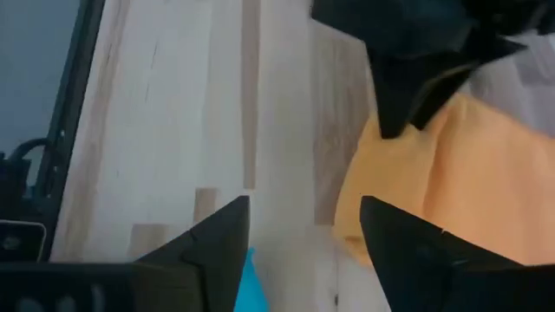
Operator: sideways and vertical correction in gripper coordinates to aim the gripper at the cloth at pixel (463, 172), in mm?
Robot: right 132 and down 30
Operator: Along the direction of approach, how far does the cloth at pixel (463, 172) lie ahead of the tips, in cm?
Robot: 10.0
